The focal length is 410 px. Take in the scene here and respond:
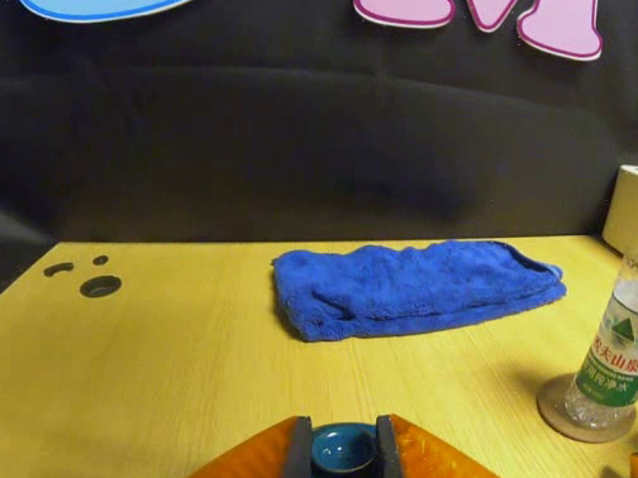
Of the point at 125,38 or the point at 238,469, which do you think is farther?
the point at 125,38

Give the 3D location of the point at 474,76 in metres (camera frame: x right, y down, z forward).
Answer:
(0.180, -0.219, 0.425)

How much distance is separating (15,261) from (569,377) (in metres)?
0.742

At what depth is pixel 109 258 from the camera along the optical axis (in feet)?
1.707

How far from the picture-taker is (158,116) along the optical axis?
0.421 meters

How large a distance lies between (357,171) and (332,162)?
35 millimetres

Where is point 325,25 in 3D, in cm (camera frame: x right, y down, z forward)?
(0.4, -25.3, 37.7)

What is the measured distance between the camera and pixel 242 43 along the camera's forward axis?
0.379 m

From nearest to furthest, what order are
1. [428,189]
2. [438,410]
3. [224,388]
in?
1. [438,410]
2. [224,388]
3. [428,189]

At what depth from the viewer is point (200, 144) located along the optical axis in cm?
45.1

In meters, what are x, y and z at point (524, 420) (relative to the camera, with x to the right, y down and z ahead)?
(0.156, 0.160, 0.259)

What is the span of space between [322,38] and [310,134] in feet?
0.417

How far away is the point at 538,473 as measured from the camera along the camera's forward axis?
8.08 inches

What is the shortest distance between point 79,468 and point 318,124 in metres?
0.441

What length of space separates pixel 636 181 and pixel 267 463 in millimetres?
676

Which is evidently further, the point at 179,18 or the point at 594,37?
the point at 594,37

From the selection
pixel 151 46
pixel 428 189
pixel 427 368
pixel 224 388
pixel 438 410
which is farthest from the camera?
pixel 428 189

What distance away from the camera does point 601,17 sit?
0.370m

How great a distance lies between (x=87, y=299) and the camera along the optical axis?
42.1 centimetres

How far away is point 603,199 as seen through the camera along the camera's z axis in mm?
565

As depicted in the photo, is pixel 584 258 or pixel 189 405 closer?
pixel 189 405

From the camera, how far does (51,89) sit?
37.2 centimetres

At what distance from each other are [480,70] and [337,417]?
44.0cm
